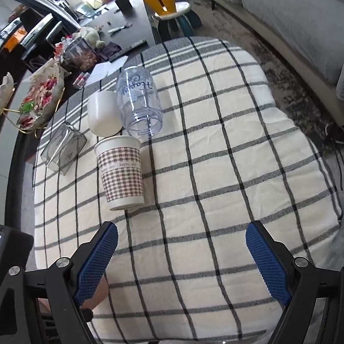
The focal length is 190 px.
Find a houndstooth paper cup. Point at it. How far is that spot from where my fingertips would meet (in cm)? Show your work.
Where the fingertips would meet: at (183, 225), depth ≈ 12.9 cm
Houndstooth paper cup: at (121, 173), depth ≈ 23.7 cm
Ahead = object depth - fingertip depth = 23.7 - 12.9 = 10.8 cm
Right of the fingertips ≈ -7.9 cm
Down from the fingertips ≈ -3.6 cm
Straight-line distance = √(ahead² + right² + down²) = √(10.8² + (-7.9)² + (-3.6)²) = 13.9 cm
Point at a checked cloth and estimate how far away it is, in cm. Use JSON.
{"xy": [209, 207], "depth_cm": 24.2}
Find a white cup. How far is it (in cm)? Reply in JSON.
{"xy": [103, 113], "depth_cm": 28.7}
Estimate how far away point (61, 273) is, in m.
0.063
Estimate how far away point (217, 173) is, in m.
0.253
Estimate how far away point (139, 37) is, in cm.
60.6
